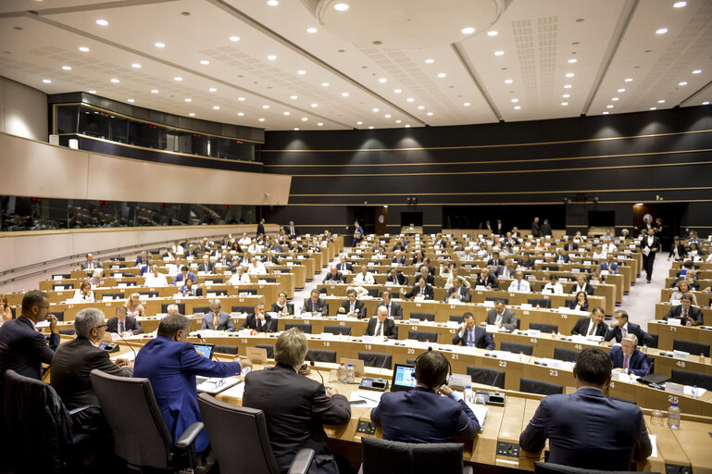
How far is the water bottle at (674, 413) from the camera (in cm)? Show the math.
Opposite edges: (674, 401), (673, 429)
Actual size ≈ 18.9 cm
Apparent size = sqrt((674 - 673)^2 + (429 - 401)^2) = 28 px
Focal length ≈ 490 px
Depth = focal length * actual size / apparent size = 490 * 18.9 / 28 = 330.8 cm
